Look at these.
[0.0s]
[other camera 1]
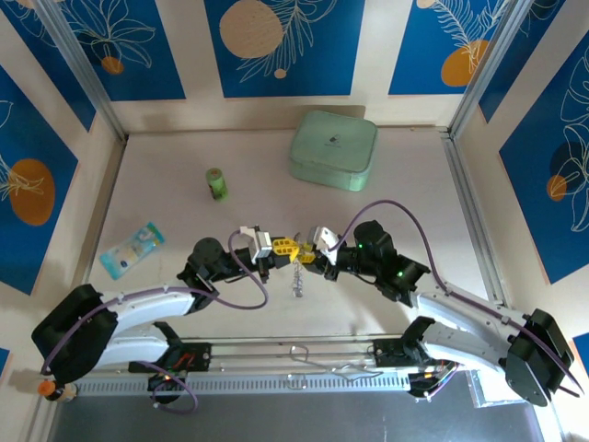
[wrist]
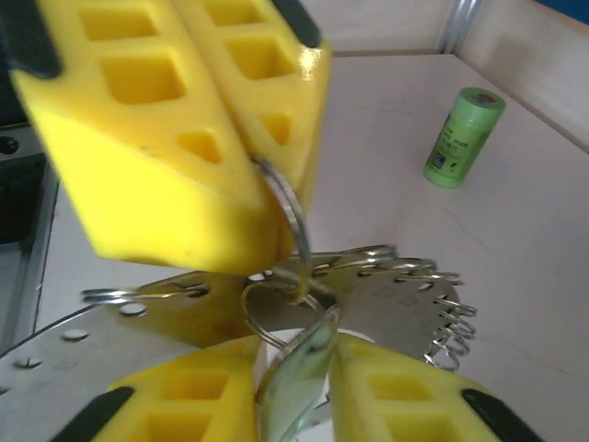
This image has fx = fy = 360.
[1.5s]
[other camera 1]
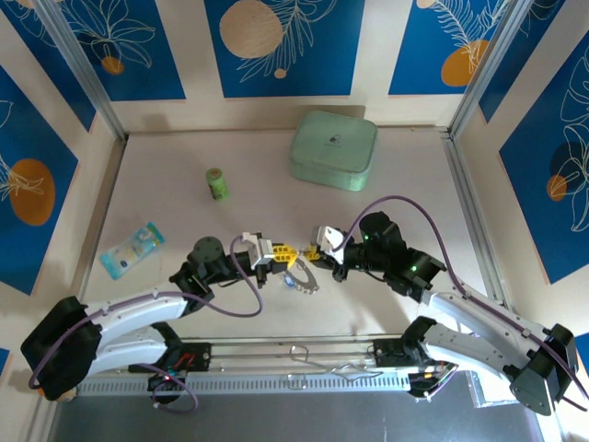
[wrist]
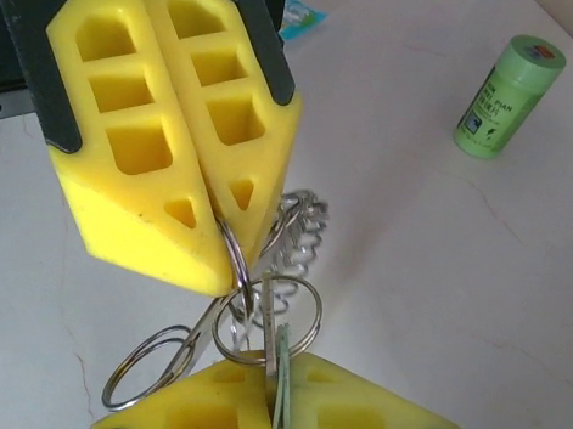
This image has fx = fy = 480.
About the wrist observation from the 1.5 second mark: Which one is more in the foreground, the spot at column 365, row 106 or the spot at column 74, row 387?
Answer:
spot at column 74, row 387
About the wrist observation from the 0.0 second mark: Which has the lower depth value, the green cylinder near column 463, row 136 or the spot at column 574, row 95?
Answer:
green cylinder near column 463, row 136
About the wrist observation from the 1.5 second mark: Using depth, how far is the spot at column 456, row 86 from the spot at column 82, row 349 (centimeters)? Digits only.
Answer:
46.4
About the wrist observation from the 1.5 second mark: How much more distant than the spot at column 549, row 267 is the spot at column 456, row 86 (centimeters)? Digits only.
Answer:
13.9
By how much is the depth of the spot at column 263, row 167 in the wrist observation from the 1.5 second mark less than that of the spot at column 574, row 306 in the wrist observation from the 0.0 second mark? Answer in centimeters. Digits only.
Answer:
24.4
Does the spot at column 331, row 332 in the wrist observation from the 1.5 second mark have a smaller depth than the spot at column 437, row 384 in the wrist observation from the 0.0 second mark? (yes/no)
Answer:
no
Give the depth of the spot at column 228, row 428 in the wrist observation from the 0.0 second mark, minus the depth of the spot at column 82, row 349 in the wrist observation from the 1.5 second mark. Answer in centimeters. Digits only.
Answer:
-23.9
